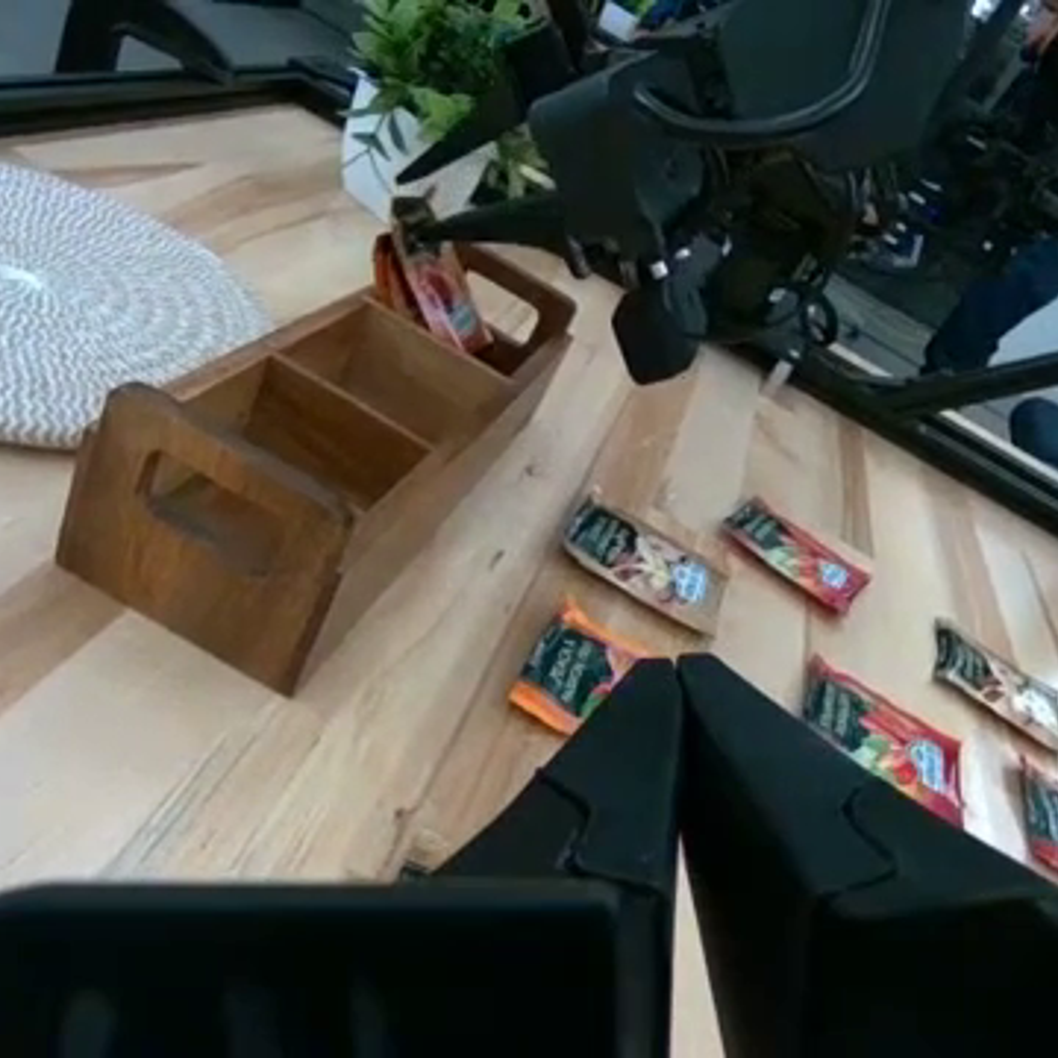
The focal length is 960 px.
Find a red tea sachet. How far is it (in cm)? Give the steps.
Pixel: (891, 745)
Edges: (809, 691), (959, 785)
Size in pixels = √((959 − 809)² + (785 − 691)²) = 177 px
Physical size ≈ 7.3 cm
Distance = focal length × physical size ÷ size in pixels = 960 × 7.3 ÷ 177 = 39.6 cm
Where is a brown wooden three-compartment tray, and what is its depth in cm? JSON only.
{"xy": [277, 474], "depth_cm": 24.3}
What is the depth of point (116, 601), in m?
0.271
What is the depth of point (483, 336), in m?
0.427
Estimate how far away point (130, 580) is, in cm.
26.8
